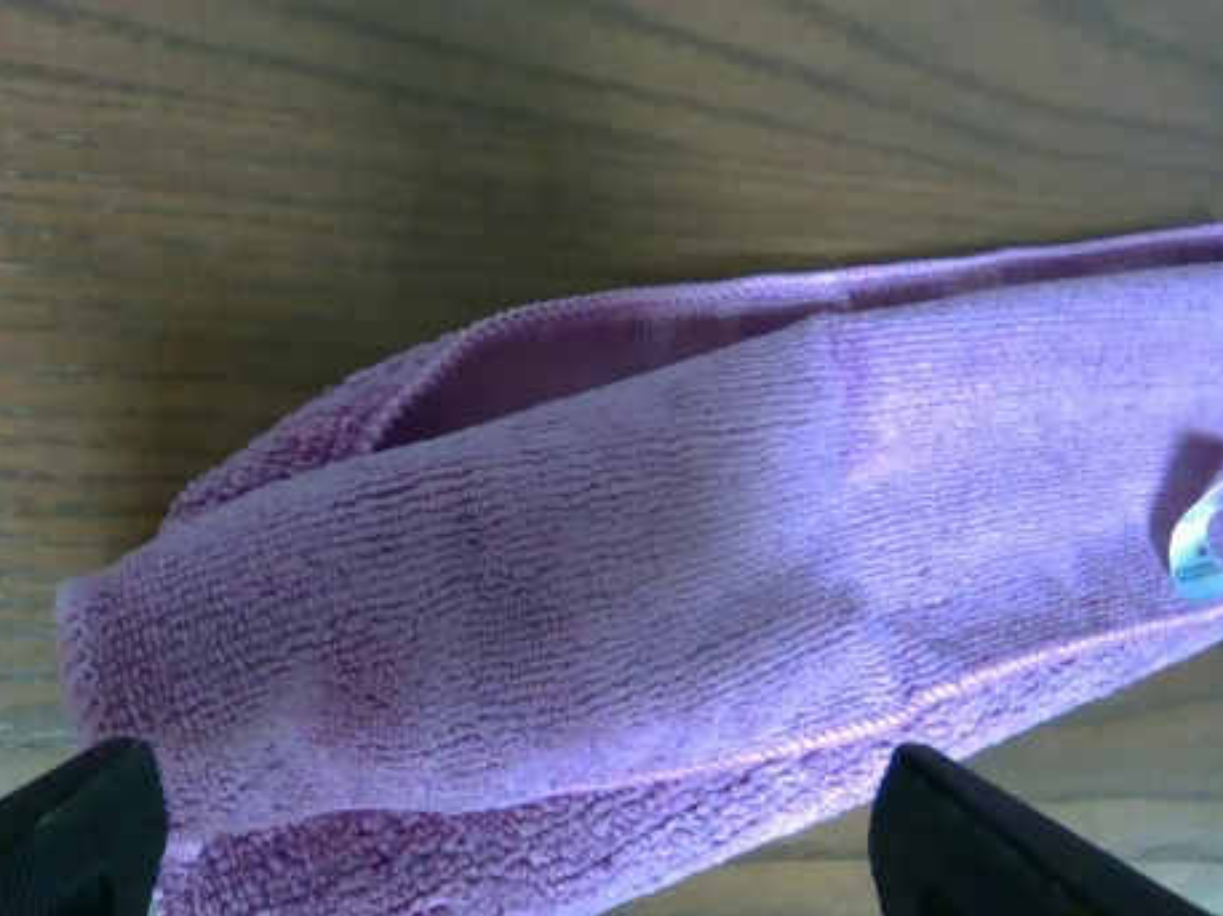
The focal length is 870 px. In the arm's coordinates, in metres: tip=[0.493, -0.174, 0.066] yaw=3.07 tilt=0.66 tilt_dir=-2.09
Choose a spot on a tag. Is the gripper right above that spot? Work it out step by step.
Tag: pixel (1208, 583)
Where the gripper would land: (440, 749)
Gap right in the picture ≈ 0.196 m
Gap up in the picture ≈ 0.026 m
Picture right, in the arm's axes = (cos(yaw), sin(yaw)) = (cos(3.07), sin(3.07)) = (-0.997, 0.072)
Picture up, in the arm's axes = (-sin(yaw), cos(yaw)) = (-0.072, -0.997)
Move = gap right × picture right + gap up × picture up = 0.196 × (-0.997, 0.072) + 0.026 × (-0.072, -0.997) = (-0.197, -0.012) m
Target = tip + move = (0.493, -0.174) + (-0.197, -0.012) = (0.296, -0.186) m
Length of the move = √((-0.197)² + (-0.012)²) = 0.197 m
Lined up (within 0.02 m)? 0.197 ≥ 0.02, so no
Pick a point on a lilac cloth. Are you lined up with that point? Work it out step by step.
Lilac cloth: pixel (703, 535)
Where the gripper would land: (440, 749)
Gap right in the picture ≈ 0.045 m
Gap up in the picture ≈ 0.031 m
Picture right, in the arm's axes = (cos(yaw), sin(yaw)) = (cos(3.07), sin(3.07)) = (-0.997, 0.072)
Picture up, in the arm's axes = (-sin(yaw), cos(yaw)) = (-0.072, -0.997)
Move = gap right × picture right + gap up × picture up = 0.045 × (-0.997, 0.072) + 0.031 × (-0.072, -0.997) = (-0.047, -0.028) m
Target = tip + move = (0.493, -0.174) + (-0.047, -0.028) = (0.446, -0.202) m
Length of the move = √((-0.047)² + (-0.028)²) = 0.055 m
Lined up (within 0.02 m)? 0.055 ≥ 0.02, so no
